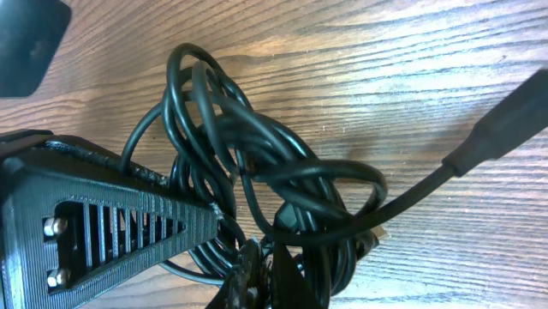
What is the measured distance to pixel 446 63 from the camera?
14.8cm

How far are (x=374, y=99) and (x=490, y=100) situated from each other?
5.7 centimetres

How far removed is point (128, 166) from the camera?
126mm

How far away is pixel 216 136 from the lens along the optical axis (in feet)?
0.356

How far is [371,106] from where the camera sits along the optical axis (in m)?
0.166

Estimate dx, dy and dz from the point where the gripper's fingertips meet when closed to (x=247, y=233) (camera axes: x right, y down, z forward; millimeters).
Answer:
(-18, 26, 115)

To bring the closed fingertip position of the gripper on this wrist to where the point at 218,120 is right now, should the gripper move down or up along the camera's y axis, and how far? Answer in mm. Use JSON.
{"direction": "up", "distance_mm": 48}

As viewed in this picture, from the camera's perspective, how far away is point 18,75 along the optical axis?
0.104m

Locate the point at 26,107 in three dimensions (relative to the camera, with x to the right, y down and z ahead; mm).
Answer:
(-289, -53, 324)

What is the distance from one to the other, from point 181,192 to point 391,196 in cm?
12.0

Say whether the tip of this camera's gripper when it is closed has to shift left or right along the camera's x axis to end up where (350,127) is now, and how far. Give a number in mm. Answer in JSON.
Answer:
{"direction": "right", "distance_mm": 49}

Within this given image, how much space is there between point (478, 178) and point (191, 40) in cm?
21.3

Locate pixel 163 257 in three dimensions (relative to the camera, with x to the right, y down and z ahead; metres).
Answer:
(-0.048, 0.046, 0.123)

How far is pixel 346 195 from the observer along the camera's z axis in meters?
0.177

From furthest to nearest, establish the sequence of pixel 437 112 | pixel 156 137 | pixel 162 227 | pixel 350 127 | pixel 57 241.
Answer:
pixel 156 137
pixel 350 127
pixel 437 112
pixel 162 227
pixel 57 241

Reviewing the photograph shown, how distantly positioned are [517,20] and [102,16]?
312mm

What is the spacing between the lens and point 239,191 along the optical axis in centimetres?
20.9

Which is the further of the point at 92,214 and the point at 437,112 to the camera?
the point at 437,112

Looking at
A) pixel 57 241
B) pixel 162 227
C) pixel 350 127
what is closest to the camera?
pixel 57 241

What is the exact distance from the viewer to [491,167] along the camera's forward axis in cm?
14.4

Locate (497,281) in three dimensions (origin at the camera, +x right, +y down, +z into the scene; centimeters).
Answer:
(12.0, 6.9, 14.7)

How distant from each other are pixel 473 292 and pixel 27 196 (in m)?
0.212

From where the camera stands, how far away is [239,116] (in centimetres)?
10.8

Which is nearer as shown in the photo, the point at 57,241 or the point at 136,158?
the point at 57,241

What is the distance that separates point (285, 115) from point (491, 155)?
117mm

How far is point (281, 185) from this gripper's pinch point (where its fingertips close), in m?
0.026
